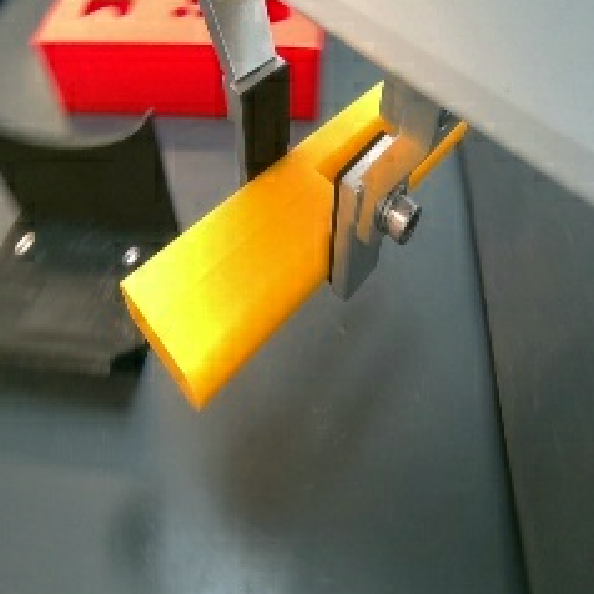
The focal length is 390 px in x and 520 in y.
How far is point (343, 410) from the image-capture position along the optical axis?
0.220 metres

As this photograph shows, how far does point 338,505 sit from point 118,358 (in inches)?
5.00

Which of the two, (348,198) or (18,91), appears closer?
(348,198)

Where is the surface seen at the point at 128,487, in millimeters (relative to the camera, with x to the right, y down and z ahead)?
(-88, 75, 199)

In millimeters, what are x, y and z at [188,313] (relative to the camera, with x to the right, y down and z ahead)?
(-35, 4, 126)

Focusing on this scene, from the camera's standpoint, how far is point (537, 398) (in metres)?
0.201

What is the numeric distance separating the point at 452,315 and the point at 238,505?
15.7 centimetres

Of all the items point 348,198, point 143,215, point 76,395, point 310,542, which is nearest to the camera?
point 348,198

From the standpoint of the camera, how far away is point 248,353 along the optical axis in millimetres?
131

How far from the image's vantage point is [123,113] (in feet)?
1.122

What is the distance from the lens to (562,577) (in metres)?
0.167

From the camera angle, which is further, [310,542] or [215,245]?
[310,542]

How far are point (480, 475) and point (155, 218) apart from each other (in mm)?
231

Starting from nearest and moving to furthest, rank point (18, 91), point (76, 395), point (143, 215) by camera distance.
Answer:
point (76, 395)
point (143, 215)
point (18, 91)

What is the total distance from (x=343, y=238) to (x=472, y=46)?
0.075 m

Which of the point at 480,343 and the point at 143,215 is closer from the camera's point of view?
the point at 480,343

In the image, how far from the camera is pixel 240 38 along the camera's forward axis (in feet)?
0.436

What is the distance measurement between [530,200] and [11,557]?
0.325 metres

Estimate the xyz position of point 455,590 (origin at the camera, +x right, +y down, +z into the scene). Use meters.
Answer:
(0.074, 0.103, 0.181)

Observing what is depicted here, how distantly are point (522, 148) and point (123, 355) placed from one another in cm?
19.8

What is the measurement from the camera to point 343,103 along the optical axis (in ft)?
1.158

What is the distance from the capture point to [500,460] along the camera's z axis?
209mm

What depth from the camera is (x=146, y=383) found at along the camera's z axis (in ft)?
0.741
